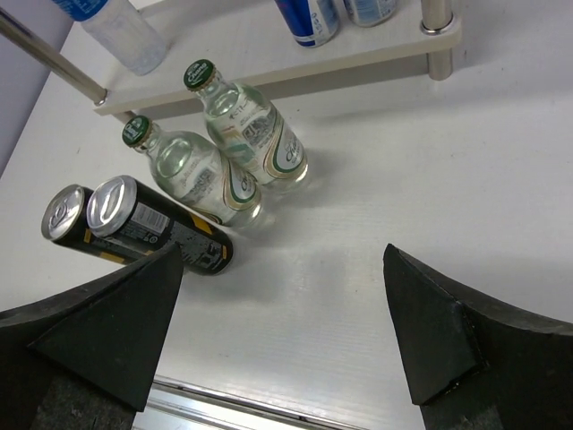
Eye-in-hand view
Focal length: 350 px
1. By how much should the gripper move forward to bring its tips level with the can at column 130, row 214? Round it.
Approximately 9 centimetres.
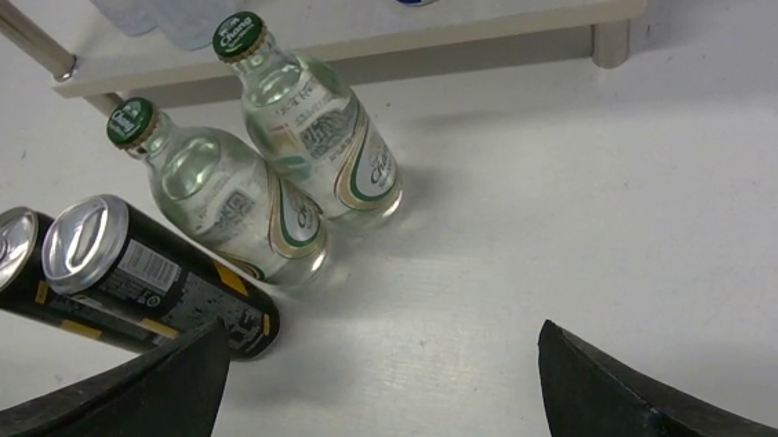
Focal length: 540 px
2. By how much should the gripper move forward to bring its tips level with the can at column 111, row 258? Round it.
Approximately 9 centimetres.
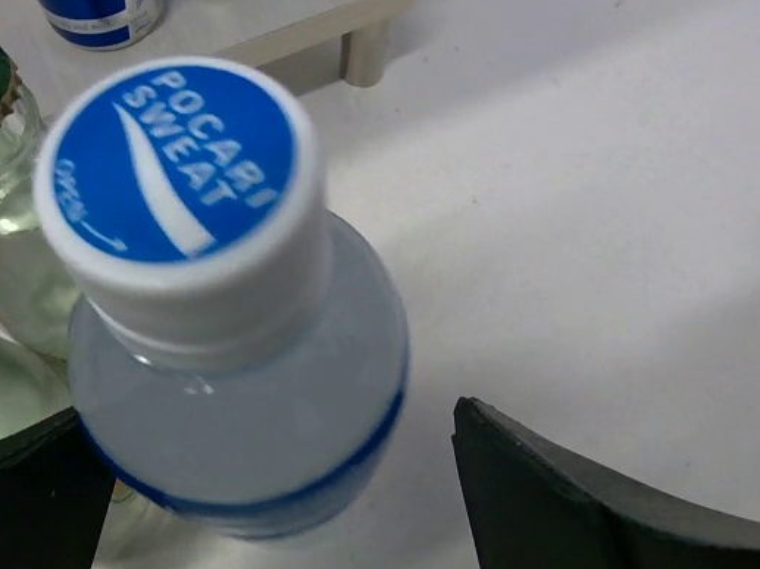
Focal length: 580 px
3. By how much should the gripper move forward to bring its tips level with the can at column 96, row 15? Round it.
Approximately 17 centimetres.
